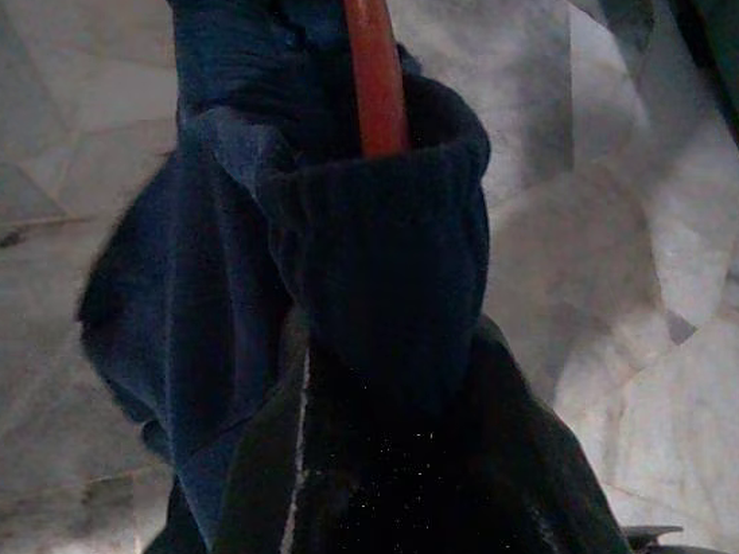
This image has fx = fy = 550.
| the surface at (728, 75) distance from the surface at (264, 69) | 1.096 metres |
| the surface at (738, 210) distance from the surface at (455, 70) | 0.558 metres |
| the surface at (572, 133) distance from the surface at (6, 373) | 0.879 metres |
| shallower of the surface at (234, 471) and the surface at (6, 373) | the surface at (234, 471) |
| the surface at (264, 69) camera depth | 0.114 metres |
